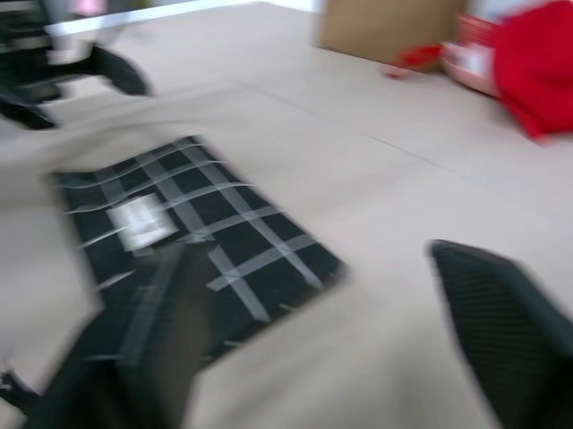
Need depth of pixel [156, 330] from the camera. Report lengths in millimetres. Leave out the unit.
59

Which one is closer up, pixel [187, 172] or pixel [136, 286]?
pixel [136, 286]

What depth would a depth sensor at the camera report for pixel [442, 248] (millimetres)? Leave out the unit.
97

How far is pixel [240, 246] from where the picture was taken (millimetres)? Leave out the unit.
219

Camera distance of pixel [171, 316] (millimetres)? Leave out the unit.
63

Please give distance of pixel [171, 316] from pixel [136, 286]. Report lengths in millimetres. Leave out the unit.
10

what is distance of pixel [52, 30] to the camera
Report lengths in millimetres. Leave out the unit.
261

